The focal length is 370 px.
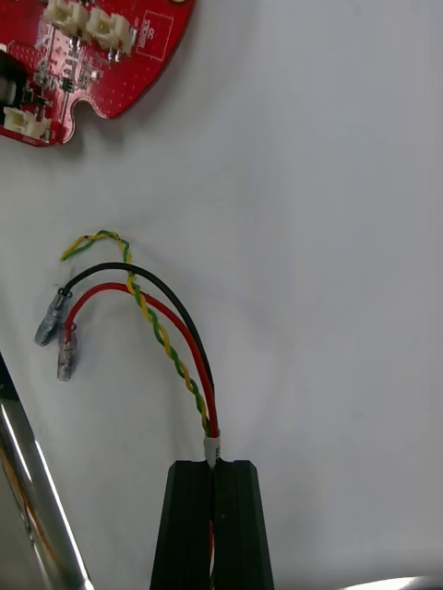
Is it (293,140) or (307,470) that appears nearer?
(293,140)

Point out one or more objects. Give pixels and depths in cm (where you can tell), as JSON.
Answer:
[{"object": "cable", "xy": [176, 342]}, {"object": "circuit board", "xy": [92, 47], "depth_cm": 9.0}]

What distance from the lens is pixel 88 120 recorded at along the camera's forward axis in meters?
0.11

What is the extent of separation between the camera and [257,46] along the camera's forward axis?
0.10 meters

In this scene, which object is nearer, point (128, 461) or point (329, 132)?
point (329, 132)

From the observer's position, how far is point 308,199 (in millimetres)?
112

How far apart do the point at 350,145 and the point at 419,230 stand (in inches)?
1.38

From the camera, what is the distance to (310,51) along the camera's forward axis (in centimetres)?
10.1

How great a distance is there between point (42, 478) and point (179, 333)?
3.32 inches

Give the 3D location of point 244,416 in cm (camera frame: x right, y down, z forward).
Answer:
(1.1, 4.5, 13.5)

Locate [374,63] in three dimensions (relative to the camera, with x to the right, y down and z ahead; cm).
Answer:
(4.5, -6.5, 10.2)

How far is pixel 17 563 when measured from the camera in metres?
0.14

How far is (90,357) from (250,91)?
0.10 meters

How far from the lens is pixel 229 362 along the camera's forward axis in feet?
0.42

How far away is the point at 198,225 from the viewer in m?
0.12

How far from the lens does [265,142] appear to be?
0.353 feet

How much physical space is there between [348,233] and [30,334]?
11.2cm

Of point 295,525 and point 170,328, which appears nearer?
point 170,328
